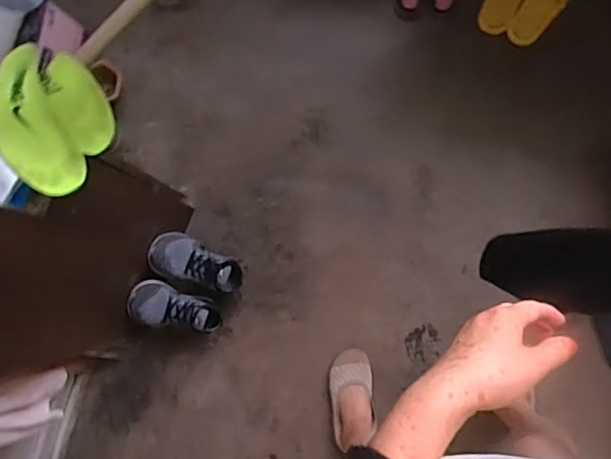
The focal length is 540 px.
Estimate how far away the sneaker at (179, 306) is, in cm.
122.5
